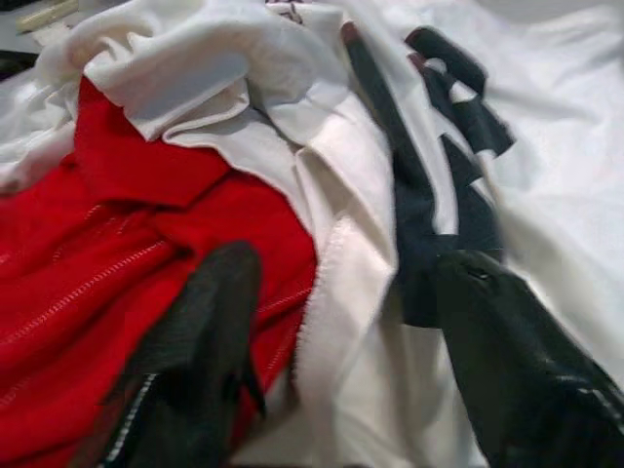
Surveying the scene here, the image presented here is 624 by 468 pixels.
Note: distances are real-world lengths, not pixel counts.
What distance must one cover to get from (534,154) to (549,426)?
0.515 feet

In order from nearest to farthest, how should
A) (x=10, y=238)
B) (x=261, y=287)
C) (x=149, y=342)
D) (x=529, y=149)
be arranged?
(x=149, y=342) < (x=261, y=287) < (x=10, y=238) < (x=529, y=149)

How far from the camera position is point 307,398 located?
0.106m

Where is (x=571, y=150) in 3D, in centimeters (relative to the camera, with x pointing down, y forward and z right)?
(-4.0, 18.5, 12.1)

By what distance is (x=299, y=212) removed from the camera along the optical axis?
4.71 inches

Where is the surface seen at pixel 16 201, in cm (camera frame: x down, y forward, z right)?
(-1.4, 15.3, -11.7)

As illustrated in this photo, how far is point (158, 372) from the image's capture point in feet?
0.194

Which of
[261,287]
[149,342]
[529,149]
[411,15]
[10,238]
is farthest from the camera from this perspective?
[411,15]

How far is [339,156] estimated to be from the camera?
0.117 meters

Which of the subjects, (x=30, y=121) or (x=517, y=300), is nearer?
(x=517, y=300)

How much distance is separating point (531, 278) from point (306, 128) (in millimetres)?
98

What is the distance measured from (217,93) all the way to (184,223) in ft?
0.149

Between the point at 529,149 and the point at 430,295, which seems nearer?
the point at 430,295

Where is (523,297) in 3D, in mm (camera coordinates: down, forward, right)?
(11, 72, 38)

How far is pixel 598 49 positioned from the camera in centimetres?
23.9

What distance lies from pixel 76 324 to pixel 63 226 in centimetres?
3.5

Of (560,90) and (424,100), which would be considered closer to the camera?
(424,100)

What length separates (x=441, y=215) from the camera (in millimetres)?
121

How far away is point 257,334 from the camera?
109 mm

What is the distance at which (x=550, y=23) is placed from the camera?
10.79 inches

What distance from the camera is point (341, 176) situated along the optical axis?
0.111 m

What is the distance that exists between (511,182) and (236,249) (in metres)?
0.125
